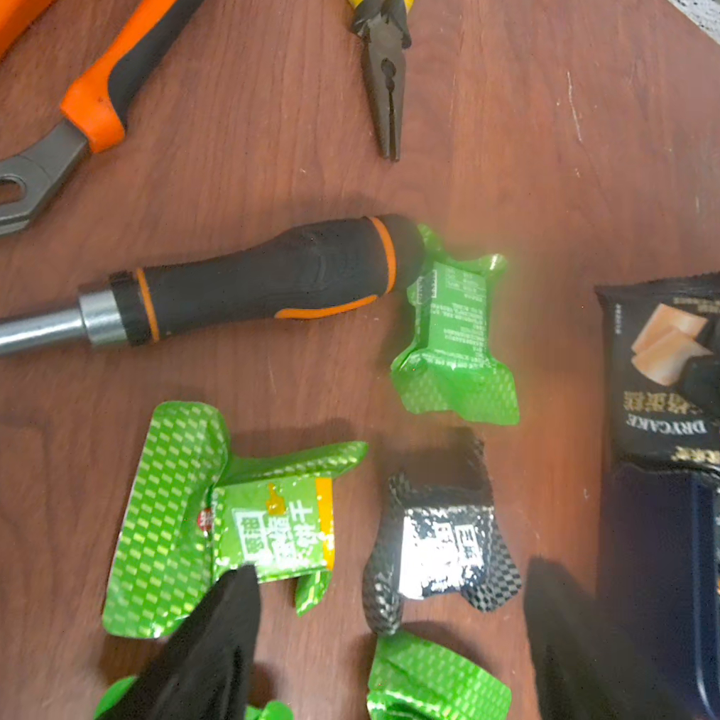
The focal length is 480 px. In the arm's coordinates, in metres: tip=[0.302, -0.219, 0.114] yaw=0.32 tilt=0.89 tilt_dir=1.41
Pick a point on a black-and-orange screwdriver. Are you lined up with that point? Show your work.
Black-and-orange screwdriver: pixel (329, 265)
Going straight down, the gripper lands at: (279, 532)
Gap right in the image ≈ 0.009 m
Gap up in the image ≈ 0.088 m
Image right, in the arm's axes = (cos(yaw), sin(yaw)) = (cos(0.32), sin(0.32)) = (0.949, 0.315)
Image up, in the arm's axes = (-sin(yaw), cos(yaw)) = (-0.315, 0.949)
Move = gap right * image right + gap up * image up = 0.009 * (0.949, 0.315) + 0.088 * (-0.315, 0.949) = (-0.019, 0.086) m
New position = tip + move = (0.302, -0.219) + (-0.019, 0.086) = (0.283, -0.133) m
Length of the move = sqrt((-0.019)^2 + 0.086^2) = 0.088 m
Lined up (within 0.02 m)? 0.088 >= 0.02, so no
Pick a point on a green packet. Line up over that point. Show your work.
Green packet: pixel (446, 372)
Going straight down, the gripper lands at: (279, 532)
Gap right in the image ≈ 0.073 m
Gap up in the image ≈ 0.057 m
Image right, in the arm's axes = (cos(yaw), sin(yaw)) = (cos(0.32), sin(0.32)) = (0.949, 0.315)
Image up, in the arm's axes = (-sin(yaw), cos(yaw)) = (-0.315, 0.949)
Move = gap right * image right + gap up * image up = 0.073 * (0.949, 0.315) + 0.057 * (-0.315, 0.949) = (0.051, 0.077) m
New position = tip + move = (0.302, -0.219) + (0.051, 0.077) = (0.353, -0.142) m
Length of the move = sqrt(0.051^2 + 0.077^2) = 0.092 m
Already lined up (within 0.02 m)? 0.092 >= 0.02, so no
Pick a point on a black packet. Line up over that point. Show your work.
Black packet: pixel (664, 437)
Going straight down, the gripper lands at: (279, 532)
Gap right in the image ≈ 0.148 m
Gap up in the image ≈ 0.030 m
Image right, in the arm's axes = (cos(yaw), sin(yaw)) = (cos(0.32), sin(0.32)) = (0.949, 0.315)
Image up, in the arm's axes = (-sin(yaw), cos(yaw)) = (-0.315, 0.949)
Move = gap right * image right + gap up * image up = 0.148 * (0.949, 0.315) + 0.030 * (-0.315, 0.949) = (0.131, 0.075) m
New position = tip + move = (0.302, -0.219) + (0.131, 0.075) = (0.433, -0.144) m
Length of the move = sqrt(0.131^2 + 0.075^2) = 0.151 m
Already lined up (within 0.02 m)? 0.151 >= 0.02, so no
